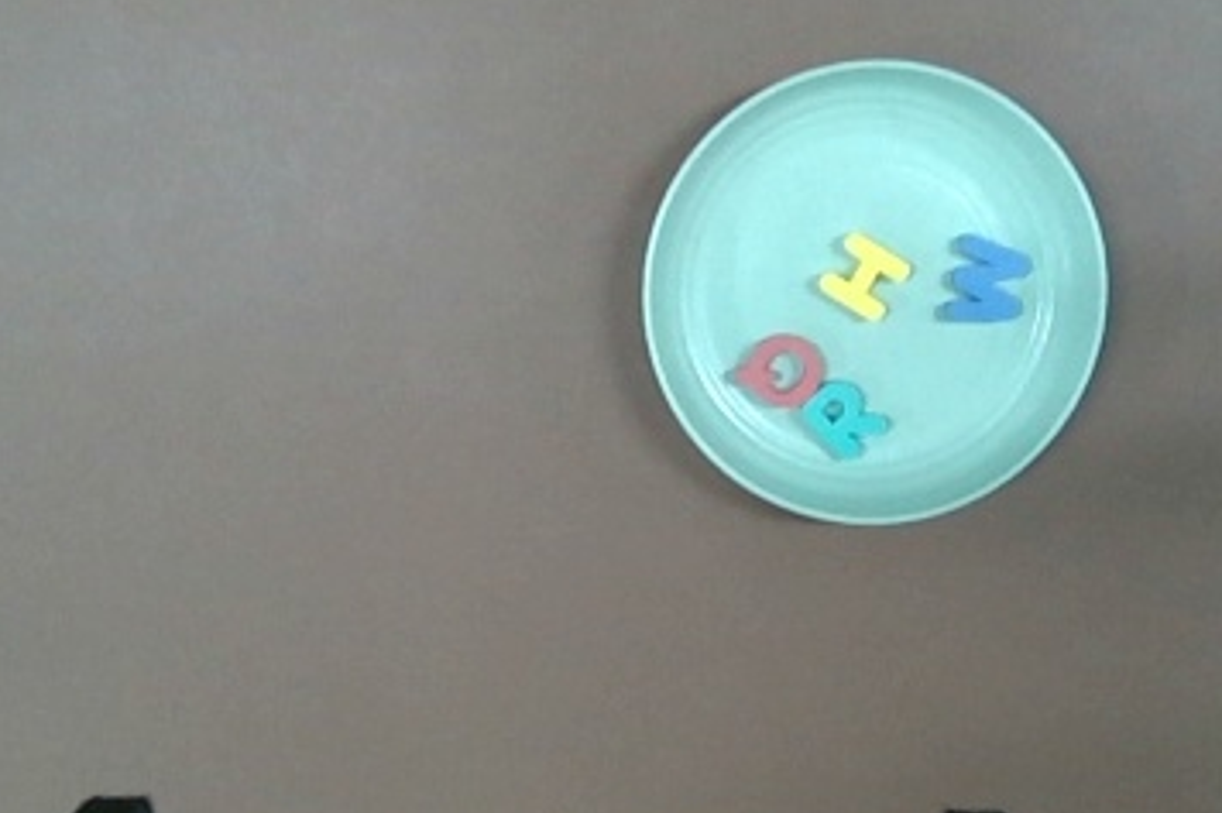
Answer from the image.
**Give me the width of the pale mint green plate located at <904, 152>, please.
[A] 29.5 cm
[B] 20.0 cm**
B

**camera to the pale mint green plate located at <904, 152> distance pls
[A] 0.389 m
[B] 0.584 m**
B

